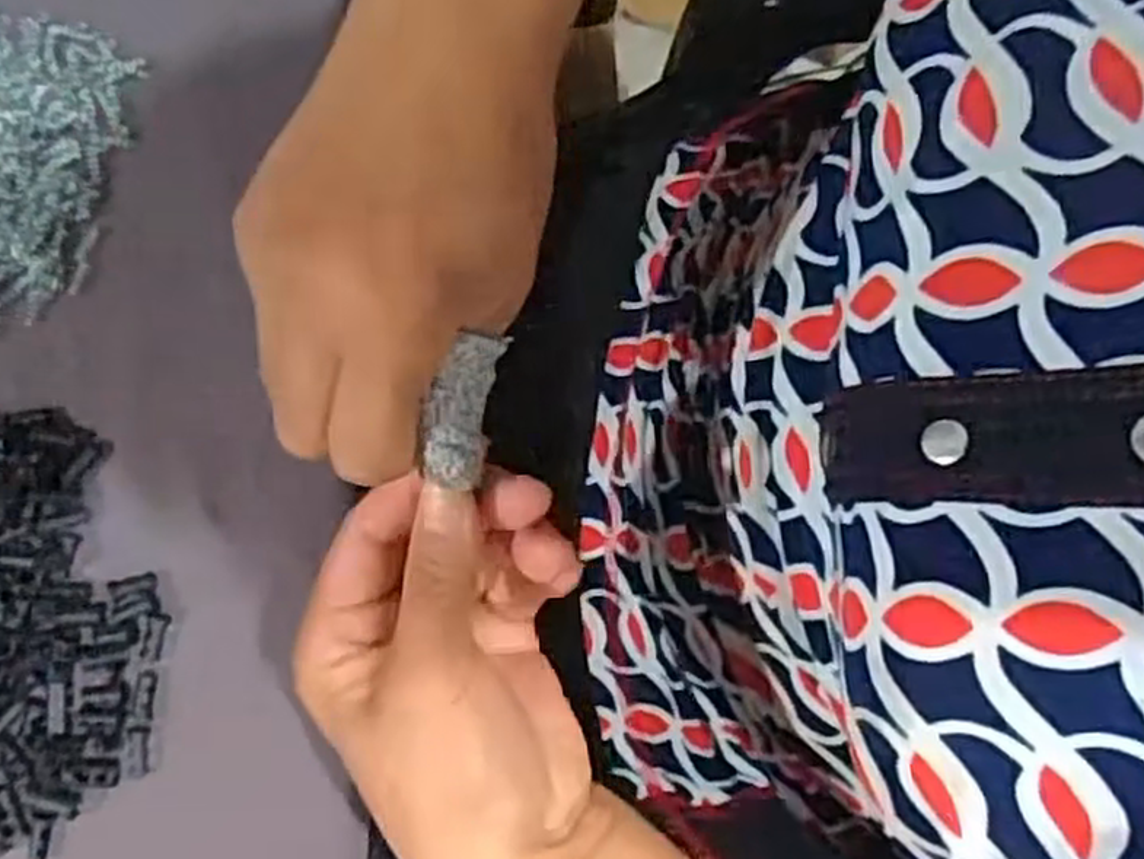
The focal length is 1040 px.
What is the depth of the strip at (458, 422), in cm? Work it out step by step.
Edges: (473, 332), (443, 488)
Real size: about 4.1 cm
Size in pixels = sqrt((473 - 443)^2 + (488 - 332)^2) = 159 px
Depth = focal length * real size / size in pixels = 1040 * 4.1 / 159 = 26.8 cm
